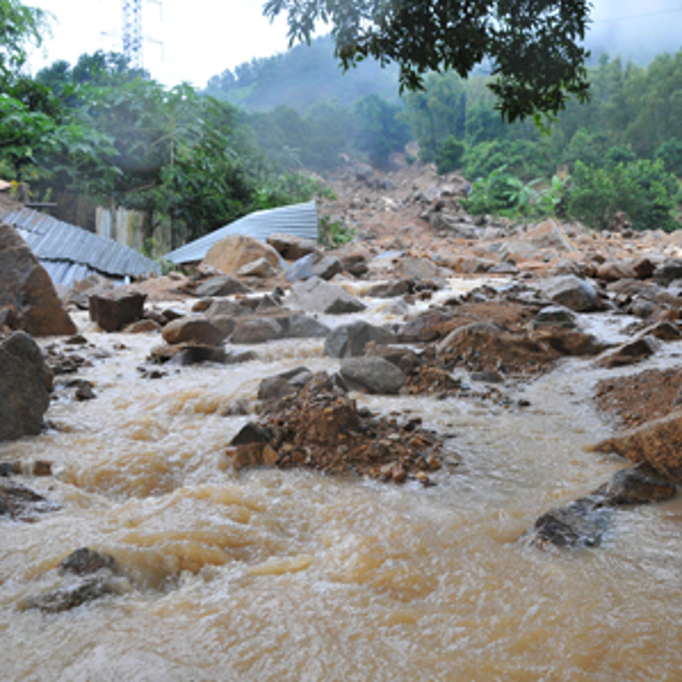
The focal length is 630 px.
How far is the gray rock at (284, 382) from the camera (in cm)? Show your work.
Opposite edges: (257, 392), (312, 374)
Real span ≈ 38.3 cm
Apparent span = sqrt((312 - 257)^2 + (392 - 374)^2) = 58 px
Distance from the camera = focal length * real span / apparent span = 630 * 38.3 / 58 = 416.0 cm
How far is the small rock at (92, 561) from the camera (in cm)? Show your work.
Opposite edges: (60, 565), (115, 559)
Real span ≈ 19.0 cm
Apparent span = sqrt((115 - 60)^2 + (565 - 559)^2) = 55 px
Distance from the camera = focal length * real span / apparent span = 630 * 19.0 / 55 = 217.6 cm
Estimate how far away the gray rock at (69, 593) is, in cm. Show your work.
Opposite edges: (23, 609), (108, 580)
Real span ≈ 28.8 cm
Apparent span = sqrt((108 - 23)^2 + (609 - 580)^2) = 90 px
Distance from the camera = focal length * real span / apparent span = 630 * 28.8 / 90 = 201.6 cm
